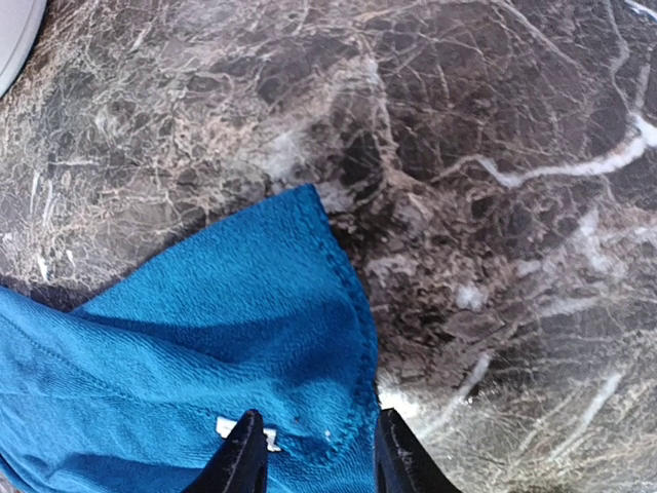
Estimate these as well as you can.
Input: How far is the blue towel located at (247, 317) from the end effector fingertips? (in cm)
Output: 4.1 cm, roughly.
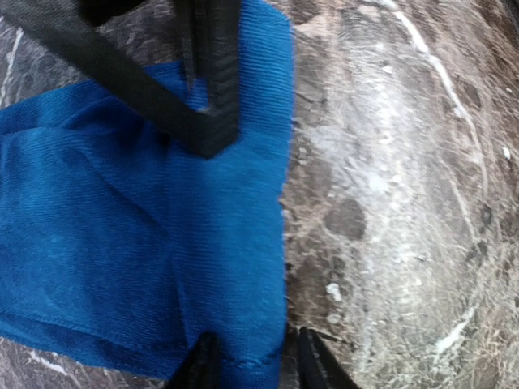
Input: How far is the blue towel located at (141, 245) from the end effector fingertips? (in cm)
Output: 6.2 cm, roughly.
